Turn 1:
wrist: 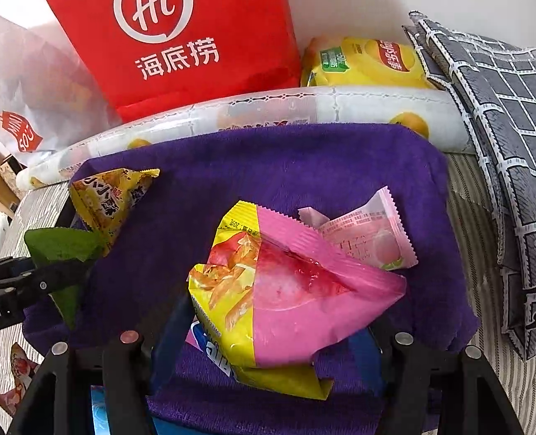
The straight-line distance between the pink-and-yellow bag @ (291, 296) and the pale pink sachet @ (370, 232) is 81 millimetres.
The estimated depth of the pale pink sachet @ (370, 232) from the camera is 143 millimetres.
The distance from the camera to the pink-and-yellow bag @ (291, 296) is 84 millimetres.
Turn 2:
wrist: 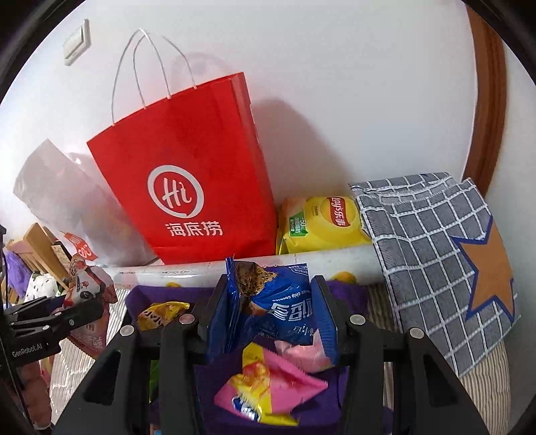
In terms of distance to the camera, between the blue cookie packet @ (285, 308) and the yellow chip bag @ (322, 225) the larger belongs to the yellow chip bag.
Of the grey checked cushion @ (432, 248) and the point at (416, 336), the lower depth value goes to the point at (416, 336).
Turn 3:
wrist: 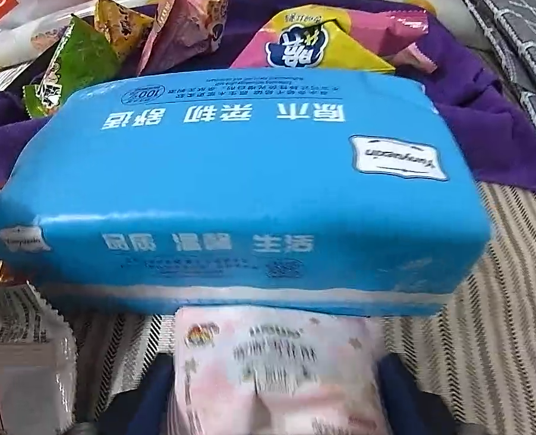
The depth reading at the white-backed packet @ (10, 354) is 95 millimetres.
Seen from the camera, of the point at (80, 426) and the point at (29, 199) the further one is the point at (29, 199).
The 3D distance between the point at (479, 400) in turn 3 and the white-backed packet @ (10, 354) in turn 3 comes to 166 millimetres.
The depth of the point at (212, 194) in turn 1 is 209 millimetres.
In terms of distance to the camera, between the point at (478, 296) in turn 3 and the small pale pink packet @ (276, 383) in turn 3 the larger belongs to the point at (478, 296) in turn 3.
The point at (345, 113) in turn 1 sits 182 millimetres from the camera.
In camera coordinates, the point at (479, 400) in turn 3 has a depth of 102 millimetres.
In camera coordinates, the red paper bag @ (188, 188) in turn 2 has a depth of 235 millimetres.
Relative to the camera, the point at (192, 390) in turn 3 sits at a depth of 92 millimetres.
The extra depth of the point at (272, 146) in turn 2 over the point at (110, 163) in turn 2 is 117 millimetres.
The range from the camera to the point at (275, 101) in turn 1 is 191 millimetres.
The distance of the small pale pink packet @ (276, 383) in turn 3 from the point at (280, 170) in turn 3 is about 56 millimetres.
